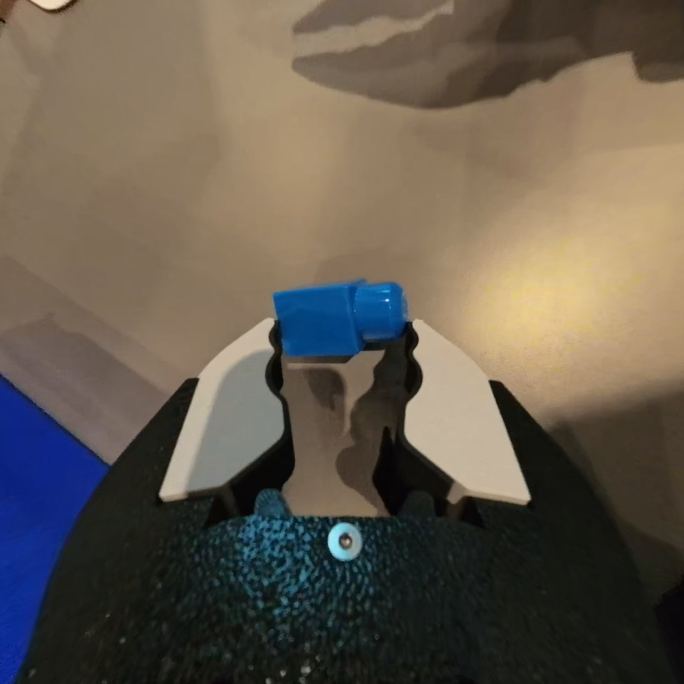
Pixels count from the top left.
* **closer to camera (the blue block @ (322, 321) vs the grey table @ (185, 166)):** The blue block
* **depth reading for pixel (492, 212):** 0.148 metres
* **pixel (305, 117) or pixel (446, 486) nearer camera:** Pixel (446, 486)
